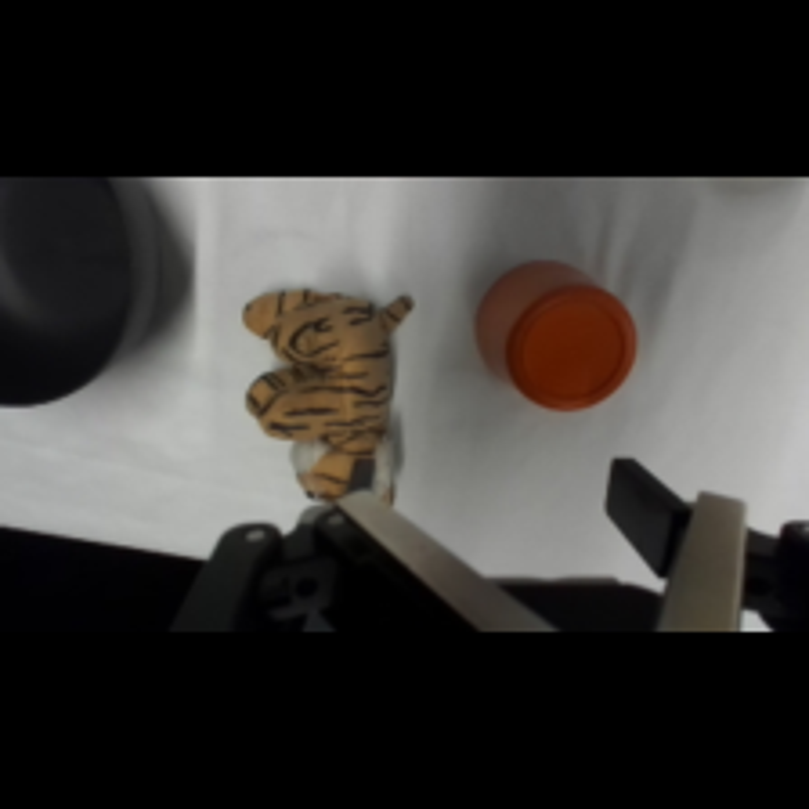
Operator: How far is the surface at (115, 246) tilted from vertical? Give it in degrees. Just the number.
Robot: 89
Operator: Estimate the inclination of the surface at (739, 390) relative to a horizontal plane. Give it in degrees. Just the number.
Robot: 0
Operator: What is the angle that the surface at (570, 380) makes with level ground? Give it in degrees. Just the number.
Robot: 3
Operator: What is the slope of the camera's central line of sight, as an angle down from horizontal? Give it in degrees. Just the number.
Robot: 73
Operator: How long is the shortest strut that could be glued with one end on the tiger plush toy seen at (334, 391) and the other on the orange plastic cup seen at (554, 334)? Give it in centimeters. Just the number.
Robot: 4.2
